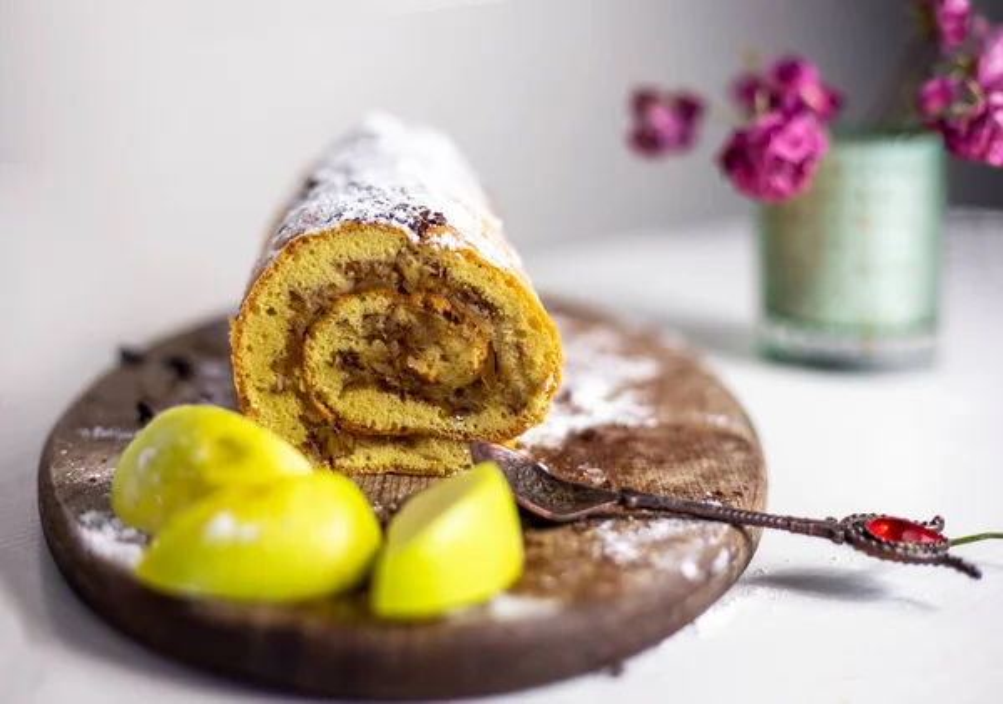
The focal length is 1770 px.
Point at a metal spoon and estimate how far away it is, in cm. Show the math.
Pixel: (841, 532)
Endpoints: (475, 462), (977, 567)
Apparent span = √((977 − 475)² + (567 − 462)²) = 513 px
Real span ≈ 14.5 cm
Distance from the camera = focal length × real span ÷ apparent span = 1770 × 14.5 ÷ 513 = 50.0 cm
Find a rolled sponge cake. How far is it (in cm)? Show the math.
Pixel: (392, 313)
Endpoints: (368, 119), (412, 470)
Apparent span = √((412 − 368)² + (470 − 119)²) = 354 px
Real span ≈ 11.0 cm
Distance from the camera = focal length × real span ÷ apparent span = 1770 × 11.0 ÷ 354 = 55.0 cm
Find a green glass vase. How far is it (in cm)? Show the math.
Pixel: (856, 256)
Endpoints: (816, 363), (903, 134)
Apparent span = √((903 − 816)² + (363 − 134)²) = 245 px
Real span ≈ 9.2 cm
Distance from the camera = focal length × real span ÷ apparent span = 1770 × 9.2 ÷ 245 = 66.5 cm
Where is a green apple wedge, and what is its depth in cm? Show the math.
Pixel: (268, 542)
Endpoints: (137, 566), (378, 524)
Apparent span = √((378 − 137)² + (566 − 524)²) = 245 px
Real span ≈ 6.3 cm
Distance from the camera = focal length × real span ÷ apparent span = 1770 × 6.3 ÷ 245 = 45.5 cm
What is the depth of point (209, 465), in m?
0.488
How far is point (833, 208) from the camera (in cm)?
66.1
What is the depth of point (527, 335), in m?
0.546
